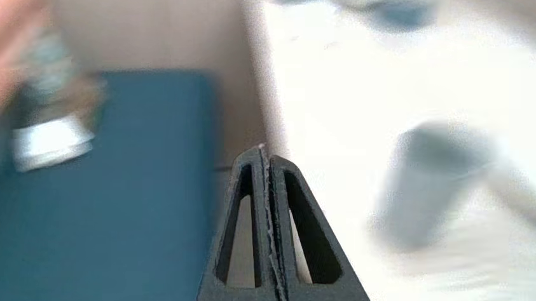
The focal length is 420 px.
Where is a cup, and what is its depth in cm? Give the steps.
Position in the image: (442, 154)
Endpoints: (393, 156), (455, 202)
Apparent size = sqrt((455 - 393)^2 + (202 - 156)^2) = 77 px
Physical size: about 7.0 cm
Distance = focal length * physical size / apparent size = 420 * 7.0 / 77 = 38.2 cm
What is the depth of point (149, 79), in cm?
120.4
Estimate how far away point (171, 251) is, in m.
0.74
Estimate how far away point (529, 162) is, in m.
0.48
